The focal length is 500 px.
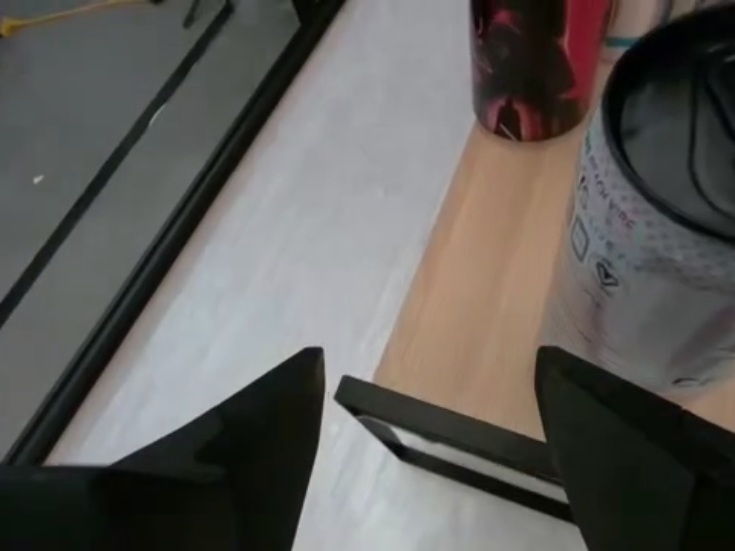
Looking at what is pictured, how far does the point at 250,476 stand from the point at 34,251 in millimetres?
2002

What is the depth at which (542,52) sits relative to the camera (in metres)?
0.217

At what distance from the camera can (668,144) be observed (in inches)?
3.45

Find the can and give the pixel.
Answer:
[715, 199]

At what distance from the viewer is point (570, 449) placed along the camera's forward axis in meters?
0.088

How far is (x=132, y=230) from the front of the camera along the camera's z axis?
5.453 feet

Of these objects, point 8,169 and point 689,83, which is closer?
point 689,83

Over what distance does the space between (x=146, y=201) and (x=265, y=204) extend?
1.399m

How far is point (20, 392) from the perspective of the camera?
1468 millimetres

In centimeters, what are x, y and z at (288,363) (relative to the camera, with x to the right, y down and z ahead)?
(-1.5, 1.7, 9.6)

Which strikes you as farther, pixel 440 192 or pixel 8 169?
pixel 8 169

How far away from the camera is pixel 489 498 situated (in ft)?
1.075

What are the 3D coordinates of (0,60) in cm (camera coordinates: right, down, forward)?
(-168.9, -99.2, 231.9)

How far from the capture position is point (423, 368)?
0.743ft

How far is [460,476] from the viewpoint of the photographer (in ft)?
1.073

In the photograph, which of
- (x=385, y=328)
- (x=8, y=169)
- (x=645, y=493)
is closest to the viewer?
(x=645, y=493)

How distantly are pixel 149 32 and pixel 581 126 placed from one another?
2.388 m

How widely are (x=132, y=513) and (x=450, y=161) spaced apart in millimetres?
451
